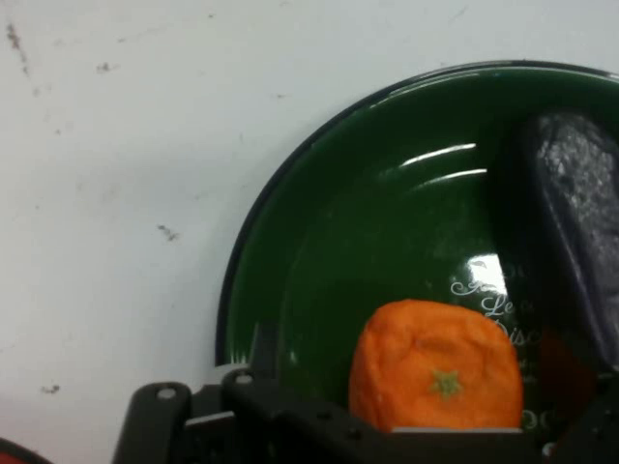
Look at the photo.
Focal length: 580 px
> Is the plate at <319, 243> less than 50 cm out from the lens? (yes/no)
Yes.
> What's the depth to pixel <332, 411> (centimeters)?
11.1 cm.
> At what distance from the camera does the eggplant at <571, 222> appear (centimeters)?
21.0 cm.
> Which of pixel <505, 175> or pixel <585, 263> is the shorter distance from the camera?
Pixel <585, 263>.
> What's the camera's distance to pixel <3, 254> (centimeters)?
27.0 cm.
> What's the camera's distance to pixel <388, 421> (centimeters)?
18.7 cm.
